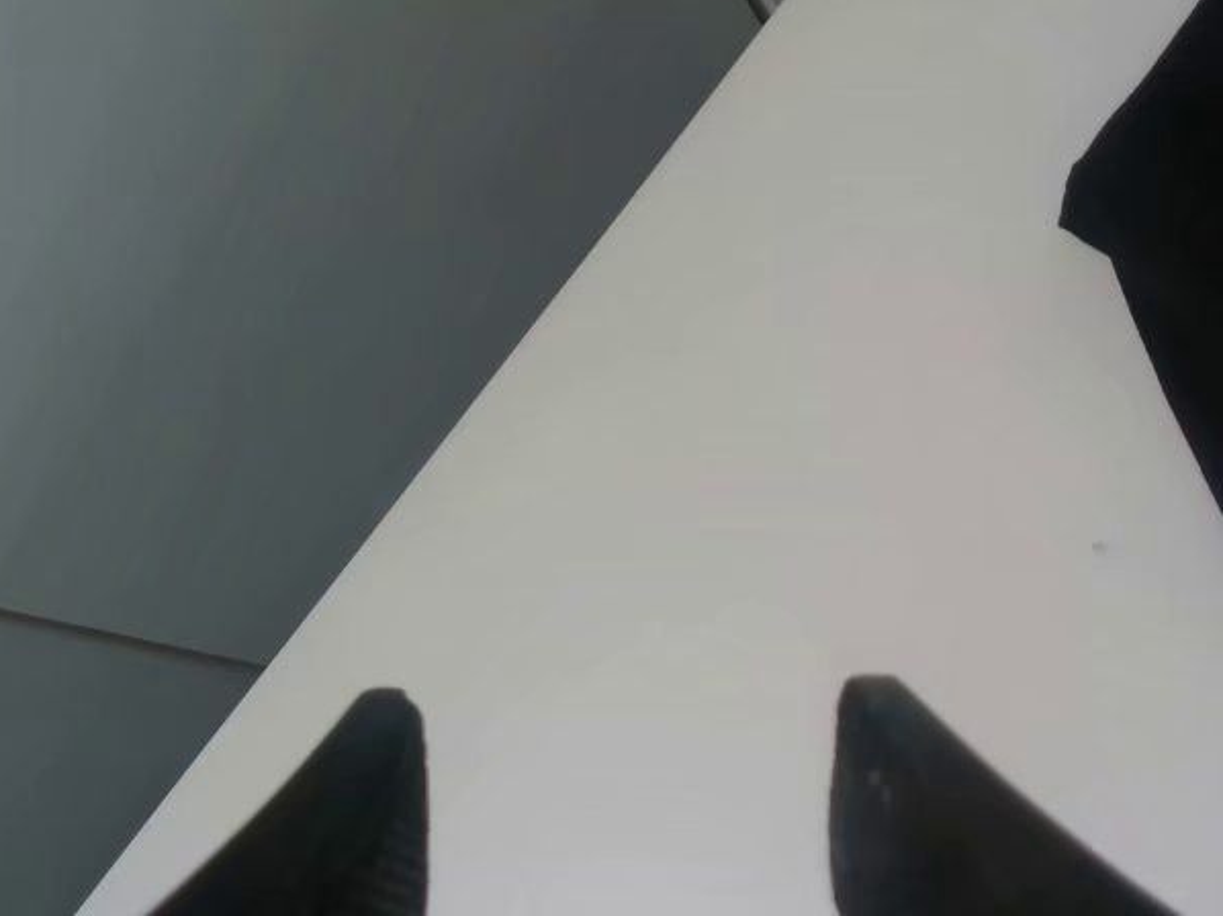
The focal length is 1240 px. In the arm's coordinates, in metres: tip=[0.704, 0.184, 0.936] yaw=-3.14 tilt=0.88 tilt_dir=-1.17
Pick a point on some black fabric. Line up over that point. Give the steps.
Black fabric: at (1144, 199)
Going straight down, the gripper lands at: (946, 851)
Offset right in the image ≈ 0.066 m
Offset up in the image ≈ 0.147 m
Image right, in the arm's axes = (cos(yaw), sin(yaw)) = (cos(-3.14), sin(-3.14)) = (-1.000, -0.002)
Image up, in the arm's axes = (-sin(yaw), cos(yaw)) = (0.002, -1.000)
Move = offset right · image right + offset up · image up = 0.066 · (-1.000, -0.002) + 0.147 · (0.002, -1.000) = (-0.066, -0.147) m
Goal = tip + move = (0.704, 0.184) + (-0.066, -0.147) = (0.638, 0.037) m
Distance to move = √((-0.066)² + (-0.147)²) = 0.161 m
Lined up before moving (within 0.02 m)? 0.161 ≥ 0.02, so no
